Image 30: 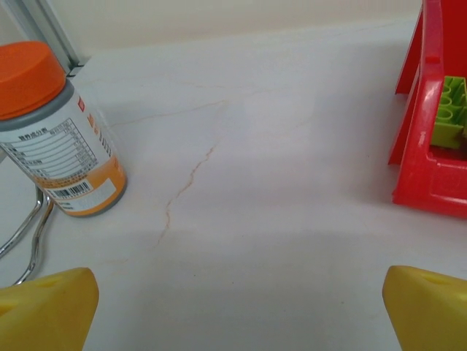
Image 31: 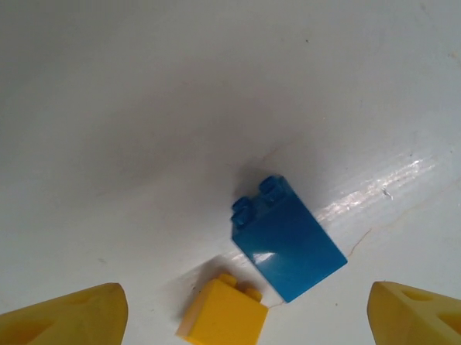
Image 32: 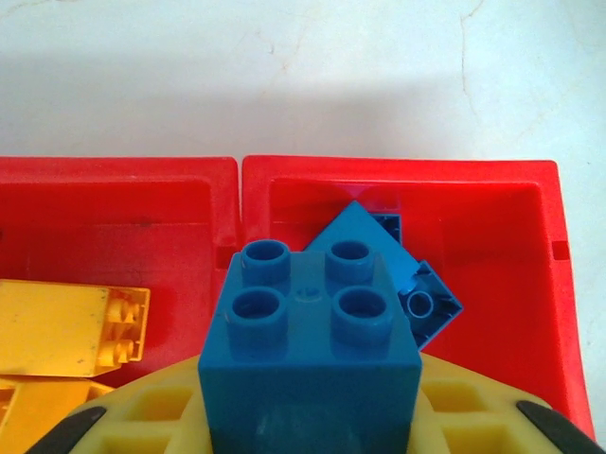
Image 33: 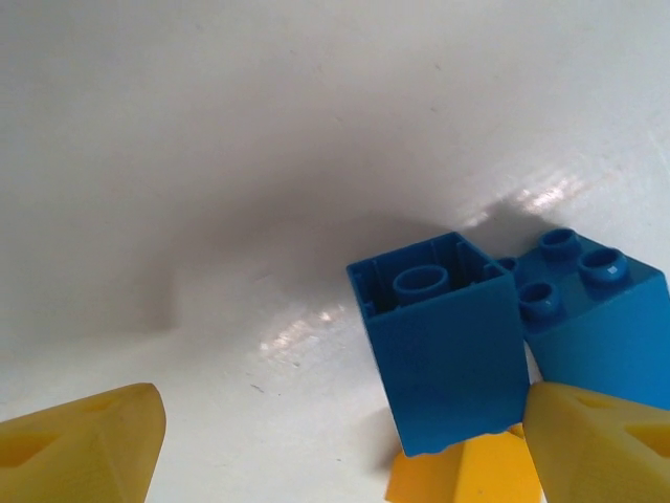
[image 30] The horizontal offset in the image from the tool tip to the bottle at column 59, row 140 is 10.5 cm left.
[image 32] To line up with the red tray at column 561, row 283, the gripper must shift right.
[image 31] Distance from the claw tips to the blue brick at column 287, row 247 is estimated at 3.5 cm.
